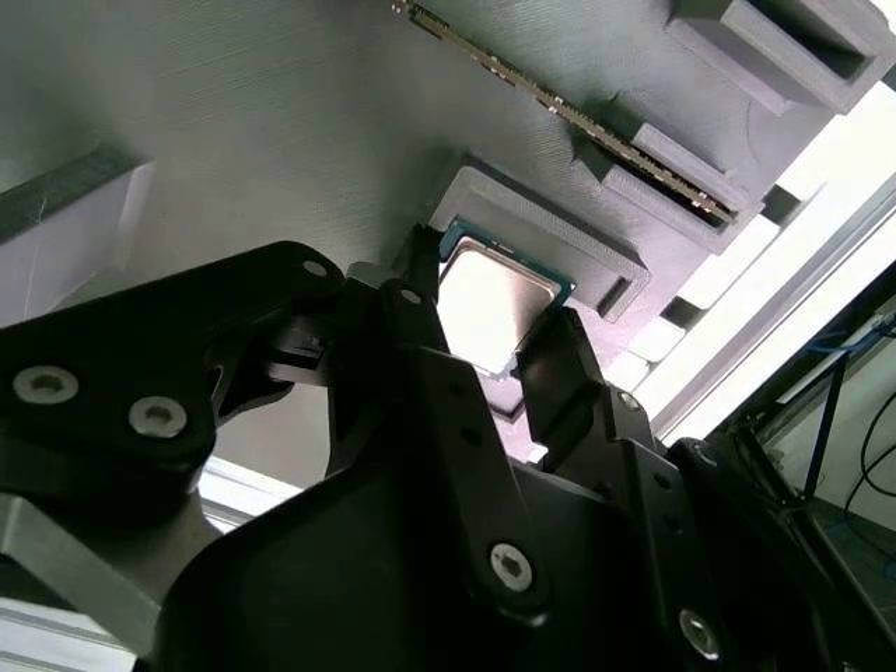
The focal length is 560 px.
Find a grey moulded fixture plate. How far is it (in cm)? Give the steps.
Pixel: (608, 273)
Opposite edges: (446, 189), (639, 291)
Size in pixels = √((639 - 446)² + (291 - 189)²) = 218 px
Real size ≈ 5.7 cm
Distance from the camera = focal length × real size / size in pixels = 560 × 5.7 / 218 = 14.6 cm
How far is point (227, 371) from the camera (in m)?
0.094
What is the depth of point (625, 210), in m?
0.146
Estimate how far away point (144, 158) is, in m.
0.139
